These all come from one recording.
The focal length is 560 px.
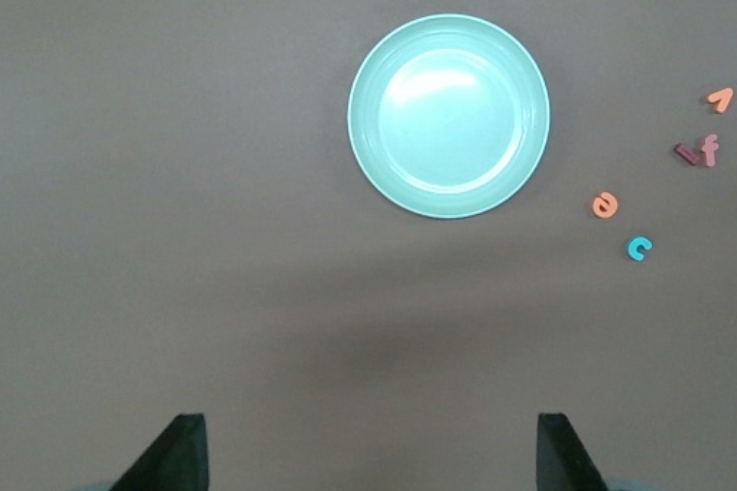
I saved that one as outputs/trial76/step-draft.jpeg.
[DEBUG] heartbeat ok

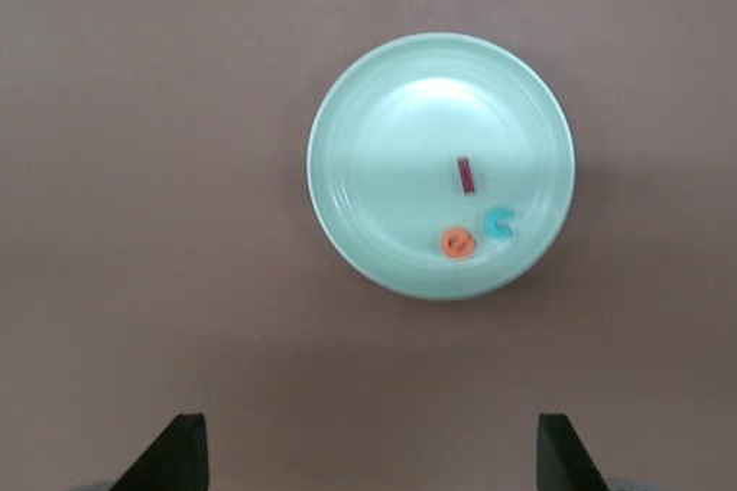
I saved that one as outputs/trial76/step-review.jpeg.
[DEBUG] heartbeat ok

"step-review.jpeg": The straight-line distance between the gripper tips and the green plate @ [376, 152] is 11 in.
